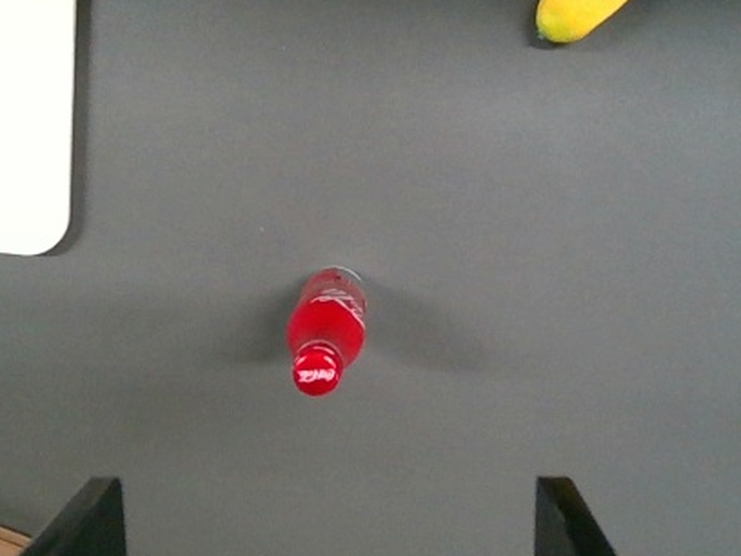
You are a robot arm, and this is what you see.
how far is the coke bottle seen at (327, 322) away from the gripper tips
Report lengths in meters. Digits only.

0.281

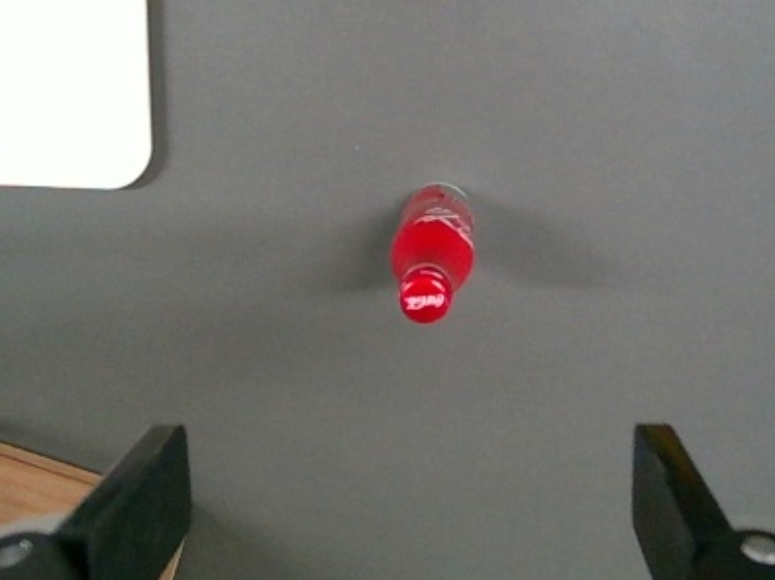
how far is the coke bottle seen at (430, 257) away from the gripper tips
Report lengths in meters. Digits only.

0.274

